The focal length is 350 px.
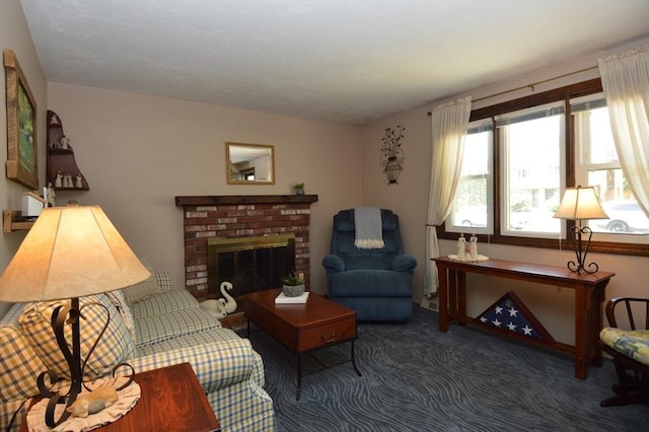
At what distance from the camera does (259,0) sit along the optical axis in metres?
1.94

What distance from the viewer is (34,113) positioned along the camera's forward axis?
7.54 feet

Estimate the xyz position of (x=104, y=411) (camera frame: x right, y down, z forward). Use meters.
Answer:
(-0.69, 0.61, 1.10)

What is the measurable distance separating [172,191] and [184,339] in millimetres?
1961

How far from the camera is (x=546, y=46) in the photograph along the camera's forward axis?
102 inches

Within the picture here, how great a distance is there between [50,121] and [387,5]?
9.45ft

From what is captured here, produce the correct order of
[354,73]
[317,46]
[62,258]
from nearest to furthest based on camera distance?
[62,258] → [317,46] → [354,73]

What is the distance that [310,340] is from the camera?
7.75 feet

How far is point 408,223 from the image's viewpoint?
4.41m

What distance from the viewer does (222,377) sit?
1.56 meters

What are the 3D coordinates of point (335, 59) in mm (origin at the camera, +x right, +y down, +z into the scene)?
(84, -1232, 2748)

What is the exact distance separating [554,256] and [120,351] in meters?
3.25

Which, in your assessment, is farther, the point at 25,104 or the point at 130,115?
the point at 130,115

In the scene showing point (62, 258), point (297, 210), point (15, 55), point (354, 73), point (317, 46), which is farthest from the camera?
point (297, 210)

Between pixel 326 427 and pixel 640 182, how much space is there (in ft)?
8.74

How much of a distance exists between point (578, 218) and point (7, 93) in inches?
136

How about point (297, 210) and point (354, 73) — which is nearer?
point (354, 73)

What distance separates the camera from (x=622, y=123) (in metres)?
2.52

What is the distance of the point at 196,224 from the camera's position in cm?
375

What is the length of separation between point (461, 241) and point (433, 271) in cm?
67

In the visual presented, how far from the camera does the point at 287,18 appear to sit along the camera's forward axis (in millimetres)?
2139

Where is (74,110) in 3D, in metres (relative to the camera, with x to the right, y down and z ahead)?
(-2.29, -0.97, 3.20)

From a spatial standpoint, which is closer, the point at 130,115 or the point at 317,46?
the point at 317,46
